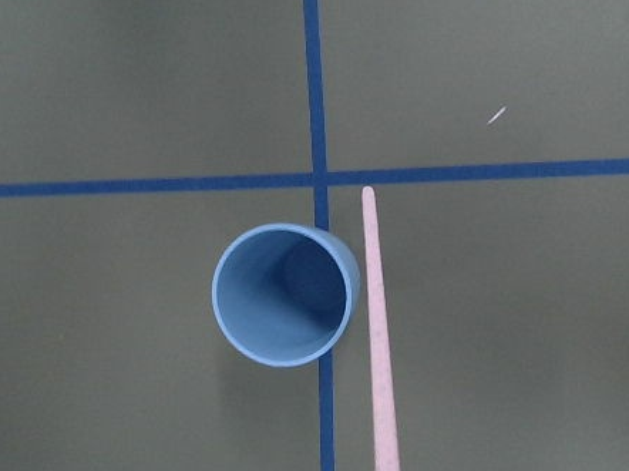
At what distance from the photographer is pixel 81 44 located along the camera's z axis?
0.494m

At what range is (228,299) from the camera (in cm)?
38.2

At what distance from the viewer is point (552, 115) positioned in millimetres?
423

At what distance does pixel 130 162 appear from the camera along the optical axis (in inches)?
19.34

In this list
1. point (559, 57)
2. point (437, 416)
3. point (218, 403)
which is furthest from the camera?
point (218, 403)

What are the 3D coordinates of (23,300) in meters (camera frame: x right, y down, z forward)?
(-0.226, 0.051, 0.518)

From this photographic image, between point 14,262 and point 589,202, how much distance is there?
16.66 inches

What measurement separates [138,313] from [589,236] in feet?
1.065

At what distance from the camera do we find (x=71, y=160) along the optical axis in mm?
502

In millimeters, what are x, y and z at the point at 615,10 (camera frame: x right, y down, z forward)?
(188, -141, 411)

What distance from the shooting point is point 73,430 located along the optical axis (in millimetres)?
516

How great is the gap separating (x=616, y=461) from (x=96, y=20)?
47.7 cm

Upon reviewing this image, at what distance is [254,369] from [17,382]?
19.6 centimetres

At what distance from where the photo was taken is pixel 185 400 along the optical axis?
19.39 inches

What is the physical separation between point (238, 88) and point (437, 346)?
22.7 cm

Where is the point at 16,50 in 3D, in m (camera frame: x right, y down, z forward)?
(-0.222, -0.138, 0.507)

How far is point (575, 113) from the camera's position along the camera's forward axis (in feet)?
1.377

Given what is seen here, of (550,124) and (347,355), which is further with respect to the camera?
(347,355)

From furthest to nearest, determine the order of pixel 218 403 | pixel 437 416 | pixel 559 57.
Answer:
pixel 218 403 → pixel 437 416 → pixel 559 57

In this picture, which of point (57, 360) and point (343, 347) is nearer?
point (343, 347)

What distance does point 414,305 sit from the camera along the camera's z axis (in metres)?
0.450

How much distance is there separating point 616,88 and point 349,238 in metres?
0.197

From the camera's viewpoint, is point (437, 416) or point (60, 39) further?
point (60, 39)
